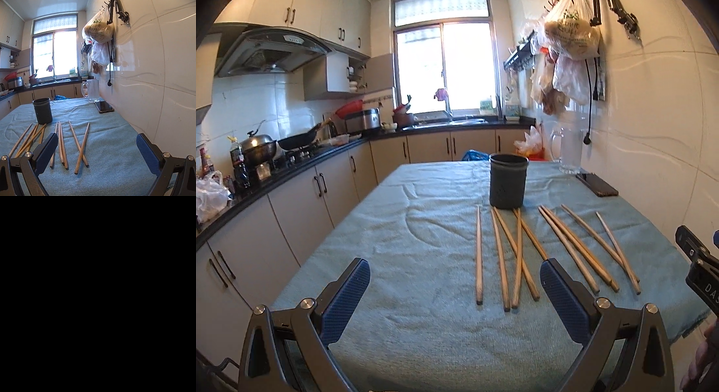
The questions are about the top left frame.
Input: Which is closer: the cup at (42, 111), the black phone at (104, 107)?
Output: cup
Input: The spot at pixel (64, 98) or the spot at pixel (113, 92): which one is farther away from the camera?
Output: spot at pixel (64, 98)
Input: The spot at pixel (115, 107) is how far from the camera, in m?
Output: 0.843
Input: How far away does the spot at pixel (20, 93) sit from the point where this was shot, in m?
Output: 1.393
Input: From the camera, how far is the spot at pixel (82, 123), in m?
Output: 0.388
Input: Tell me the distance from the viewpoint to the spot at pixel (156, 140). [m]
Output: 0.371
